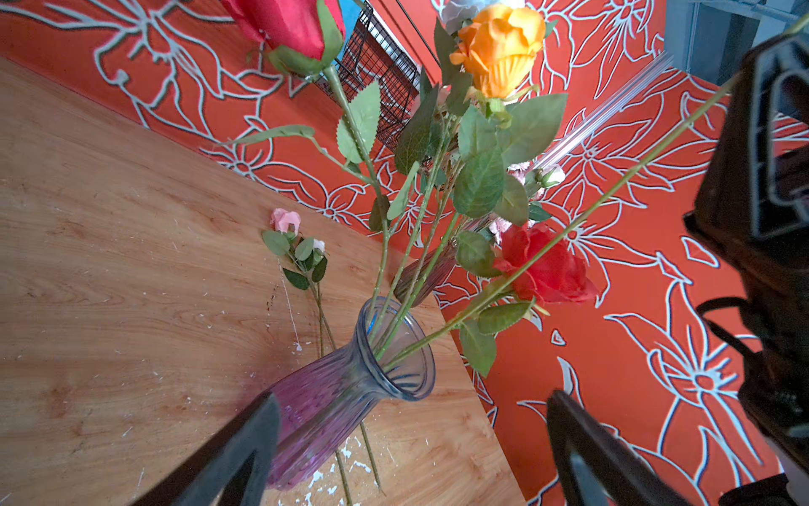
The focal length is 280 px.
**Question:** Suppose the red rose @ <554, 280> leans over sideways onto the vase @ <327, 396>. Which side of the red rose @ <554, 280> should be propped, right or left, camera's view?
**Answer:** Left

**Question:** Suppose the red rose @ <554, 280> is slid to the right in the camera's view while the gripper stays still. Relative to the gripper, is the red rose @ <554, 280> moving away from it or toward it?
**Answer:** Away from it

